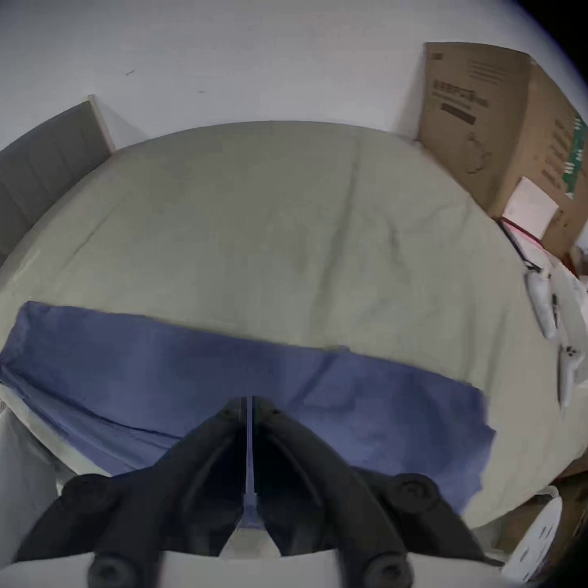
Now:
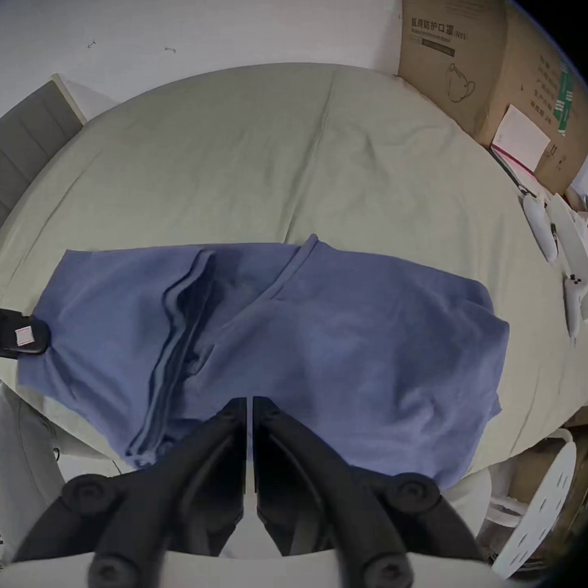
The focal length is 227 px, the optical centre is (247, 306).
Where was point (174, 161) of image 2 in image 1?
[205, 227]
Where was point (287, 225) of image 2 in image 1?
[316, 324]
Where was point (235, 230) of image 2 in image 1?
[266, 322]
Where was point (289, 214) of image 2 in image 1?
[318, 310]
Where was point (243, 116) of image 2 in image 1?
[274, 185]
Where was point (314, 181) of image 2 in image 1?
[342, 275]
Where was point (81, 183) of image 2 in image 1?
[107, 224]
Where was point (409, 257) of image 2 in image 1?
[420, 358]
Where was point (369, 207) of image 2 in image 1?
[389, 306]
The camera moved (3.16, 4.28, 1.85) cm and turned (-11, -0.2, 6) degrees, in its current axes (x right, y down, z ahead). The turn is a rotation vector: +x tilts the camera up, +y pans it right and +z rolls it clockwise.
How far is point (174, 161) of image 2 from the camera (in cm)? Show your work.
In image 1: (205, 227)
Lens distortion: too large to triangulate
Depth: about 28.4 cm
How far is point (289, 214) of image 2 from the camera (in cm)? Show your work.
In image 1: (318, 310)
Lens distortion: too large to triangulate
Depth: about 20.7 cm
